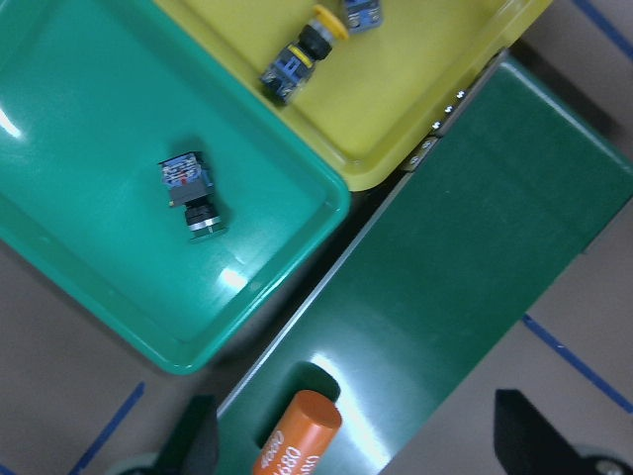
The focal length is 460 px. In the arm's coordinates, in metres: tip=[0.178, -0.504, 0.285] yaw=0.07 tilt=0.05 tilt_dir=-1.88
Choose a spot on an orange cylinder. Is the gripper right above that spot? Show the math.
Orange cylinder: pixel (298, 442)
Where the gripper would land: (338, 264)
Gap right in the picture ≈ -0.037 m
Gap up in the picture ≈ -0.148 m
Picture right, in the arm's axes = (cos(yaw), sin(yaw)) = (cos(0.07), sin(0.07)) = (0.998, 0.070)
Picture up, in the arm's axes = (-sin(yaw), cos(yaw)) = (-0.070, 0.998)
Move = gap right · picture right + gap up · picture up = -0.037 · (0.998, 0.070) + (-0.148) · (-0.070, 0.998) = (-0.027, -0.150) m
New position = tip + move = (0.178, -0.504) + (-0.027, -0.150) = (0.151, -0.654) m
Length of the move = √((-0.027)² + (-0.150)²) = 0.152 m
Lined up (within 0.02 m)? 0.152 ≥ 0.02, so no
